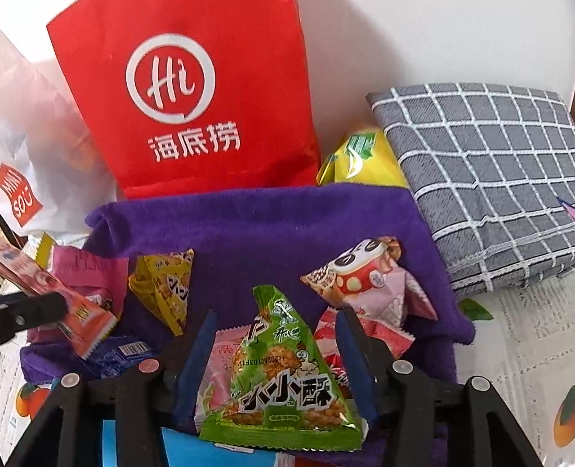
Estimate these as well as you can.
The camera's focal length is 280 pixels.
From the viewpoint of this photo, the yellow packet near (167, 287) is 18.9 cm away.
As for the panda packet near (360, 274) and the folded grey checked cloth near (495, 180), the farther away is the folded grey checked cloth.
The yellow bag near (360, 157) has a depth from the camera of 25.5 cm.
The camera sees the green triangular snack packet near (284, 386) at a depth of 10.8 cm.
The scene depth at the point at (433, 35) is 23.1 cm.
